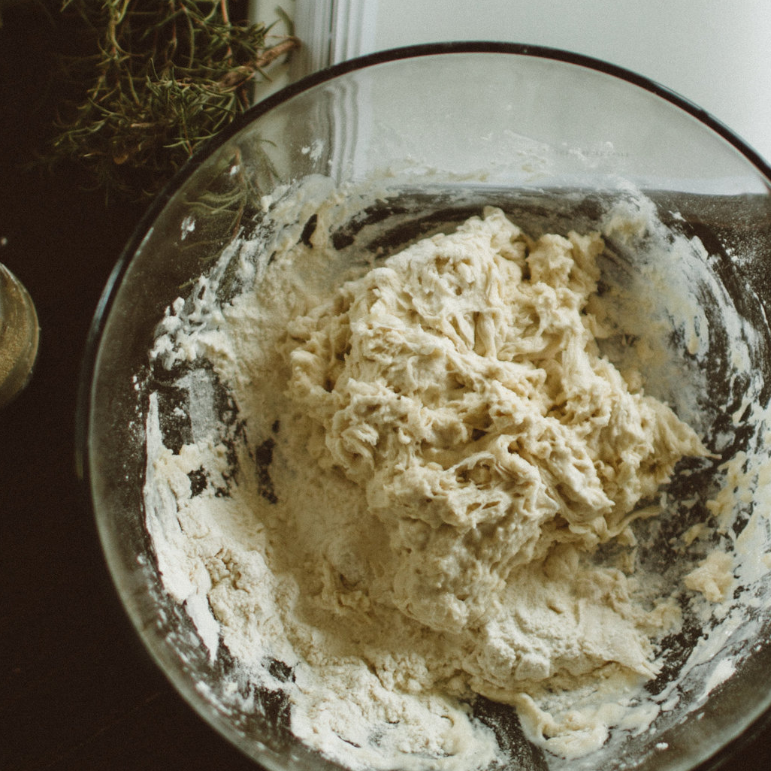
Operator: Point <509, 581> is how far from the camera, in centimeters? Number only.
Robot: 40
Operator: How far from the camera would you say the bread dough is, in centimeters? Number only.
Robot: 38
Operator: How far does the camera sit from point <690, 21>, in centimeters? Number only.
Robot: 42
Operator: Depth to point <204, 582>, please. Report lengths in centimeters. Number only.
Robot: 40
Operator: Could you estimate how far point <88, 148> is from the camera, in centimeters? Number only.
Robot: 42
